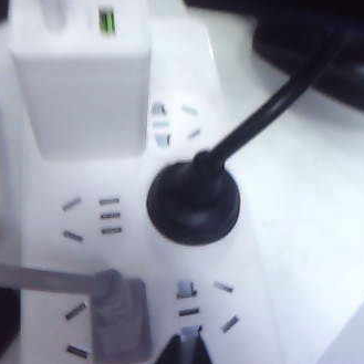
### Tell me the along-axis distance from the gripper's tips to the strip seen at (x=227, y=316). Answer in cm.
Around 7.2cm

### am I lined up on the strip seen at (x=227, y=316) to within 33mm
No

